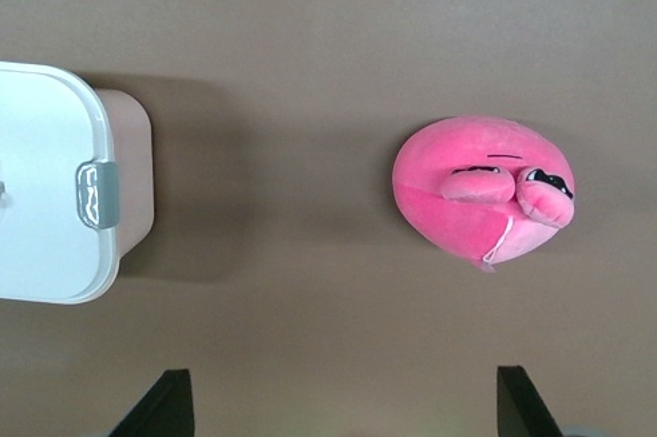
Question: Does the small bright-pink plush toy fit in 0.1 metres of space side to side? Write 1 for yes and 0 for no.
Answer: 0

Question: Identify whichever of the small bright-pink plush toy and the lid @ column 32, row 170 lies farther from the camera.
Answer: lid

